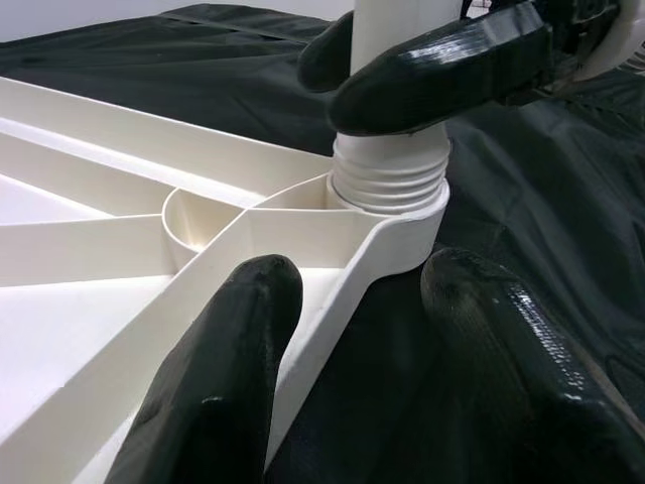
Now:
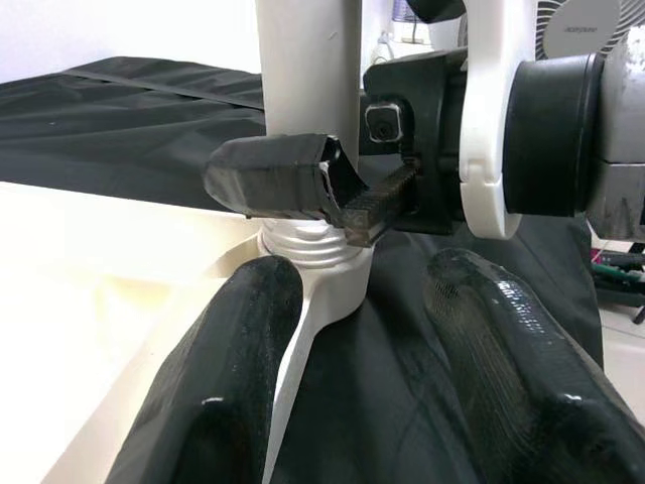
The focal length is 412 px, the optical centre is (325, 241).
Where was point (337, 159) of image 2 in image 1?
moved
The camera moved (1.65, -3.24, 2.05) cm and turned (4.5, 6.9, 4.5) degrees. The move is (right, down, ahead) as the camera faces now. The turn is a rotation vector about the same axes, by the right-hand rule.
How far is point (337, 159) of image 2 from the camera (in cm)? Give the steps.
Same point in image 1: it moved, so can't triangulate
Depth: about 11.3 cm
